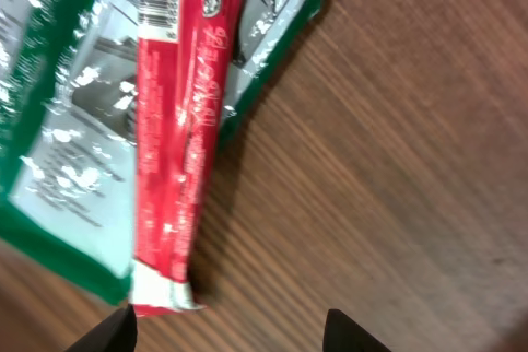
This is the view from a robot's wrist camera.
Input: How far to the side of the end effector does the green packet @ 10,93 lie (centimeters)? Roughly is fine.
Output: Probably 9 cm to the left.
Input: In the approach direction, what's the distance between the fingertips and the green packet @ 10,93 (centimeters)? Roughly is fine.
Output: Something like 7 cm.
